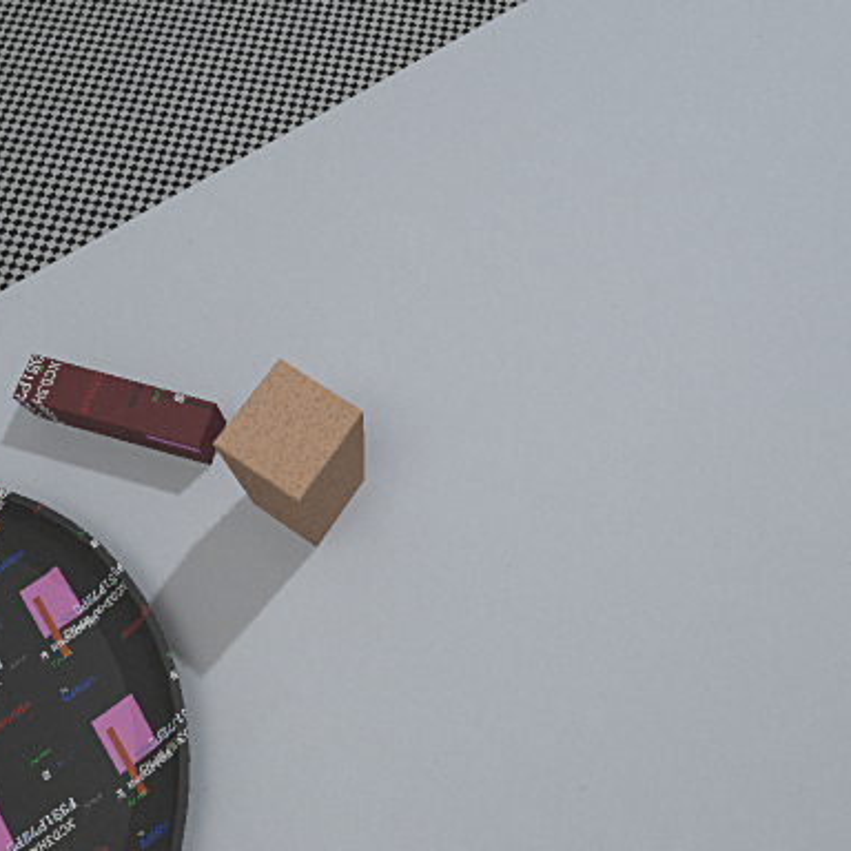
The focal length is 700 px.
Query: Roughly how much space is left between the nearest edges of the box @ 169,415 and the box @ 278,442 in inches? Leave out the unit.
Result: 1.2
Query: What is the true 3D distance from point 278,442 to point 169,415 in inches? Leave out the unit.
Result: 4.0
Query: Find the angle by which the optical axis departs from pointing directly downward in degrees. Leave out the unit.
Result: 20
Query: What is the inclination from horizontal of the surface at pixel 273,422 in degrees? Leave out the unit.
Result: 0
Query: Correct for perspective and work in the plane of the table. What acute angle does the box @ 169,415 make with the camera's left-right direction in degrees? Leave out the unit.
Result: 14
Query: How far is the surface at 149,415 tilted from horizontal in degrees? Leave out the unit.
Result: 0
